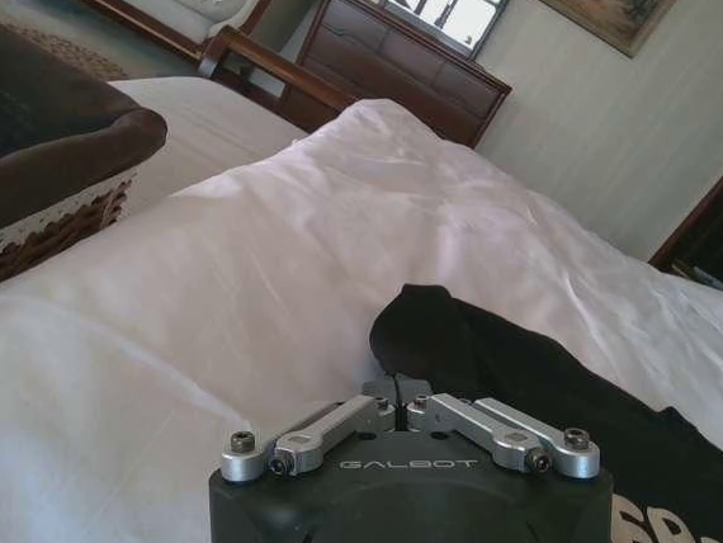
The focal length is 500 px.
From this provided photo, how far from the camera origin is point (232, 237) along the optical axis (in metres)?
0.316

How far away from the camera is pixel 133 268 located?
9.34 inches

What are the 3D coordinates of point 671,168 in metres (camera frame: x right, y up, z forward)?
(1.926, 0.643, 3.071)

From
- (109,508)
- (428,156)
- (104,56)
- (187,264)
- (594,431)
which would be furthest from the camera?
(104,56)

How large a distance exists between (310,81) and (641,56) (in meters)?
2.382

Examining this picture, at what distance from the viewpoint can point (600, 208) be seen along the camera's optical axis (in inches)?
126.85

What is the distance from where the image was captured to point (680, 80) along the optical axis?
2888 millimetres

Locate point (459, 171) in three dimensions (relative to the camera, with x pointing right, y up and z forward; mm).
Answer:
(213, 216, 1084)

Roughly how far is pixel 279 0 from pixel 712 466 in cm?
258.9

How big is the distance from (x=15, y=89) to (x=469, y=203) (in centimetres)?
65.3

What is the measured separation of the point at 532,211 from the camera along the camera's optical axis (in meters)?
1.085

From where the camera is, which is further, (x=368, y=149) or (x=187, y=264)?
(x=368, y=149)

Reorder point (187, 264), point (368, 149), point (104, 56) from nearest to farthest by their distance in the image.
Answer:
point (187, 264), point (368, 149), point (104, 56)

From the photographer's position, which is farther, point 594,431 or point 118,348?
point 594,431

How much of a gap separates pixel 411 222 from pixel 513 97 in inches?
109.84

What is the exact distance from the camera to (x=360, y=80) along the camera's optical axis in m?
2.682

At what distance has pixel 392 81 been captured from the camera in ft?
8.753

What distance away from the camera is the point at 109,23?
2858 millimetres

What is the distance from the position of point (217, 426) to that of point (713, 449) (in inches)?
20.23

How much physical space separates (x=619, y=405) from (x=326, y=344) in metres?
0.297

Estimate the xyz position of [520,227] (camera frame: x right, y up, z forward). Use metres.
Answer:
(0.263, 0.072, 0.825)

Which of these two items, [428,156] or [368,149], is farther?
[428,156]

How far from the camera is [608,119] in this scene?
3.017m
